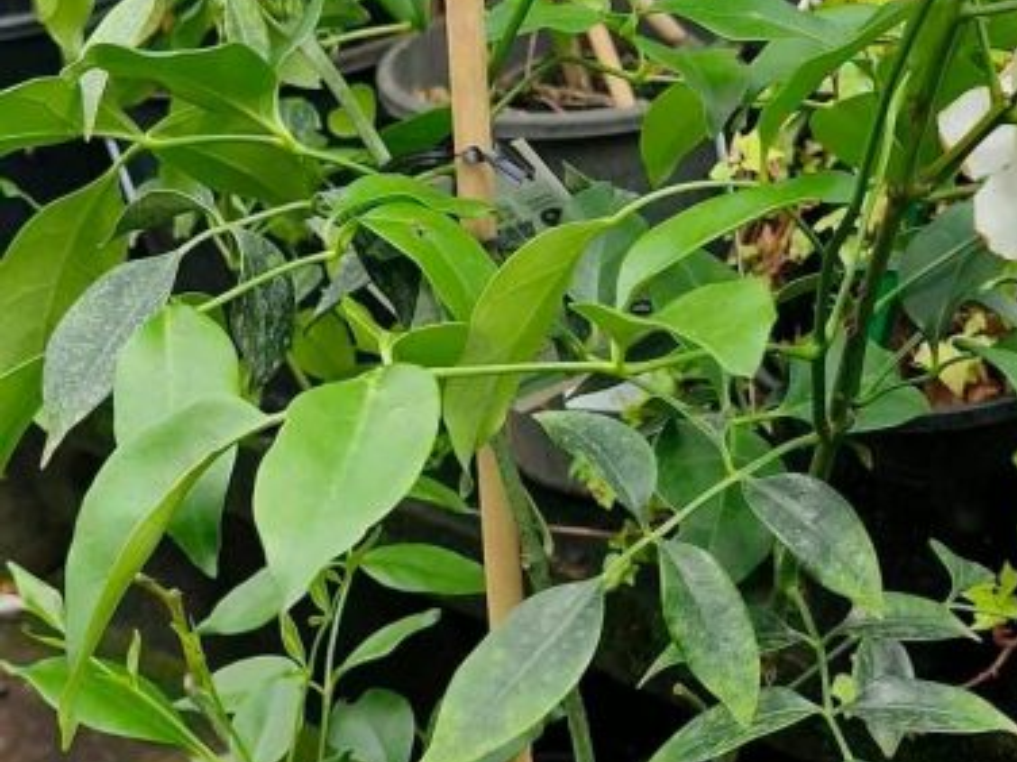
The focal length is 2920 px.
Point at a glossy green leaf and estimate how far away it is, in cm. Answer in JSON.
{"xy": [139, 512], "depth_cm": 54.1}
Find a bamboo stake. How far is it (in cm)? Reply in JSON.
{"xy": [461, 58], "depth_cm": 69.3}
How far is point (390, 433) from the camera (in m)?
0.537
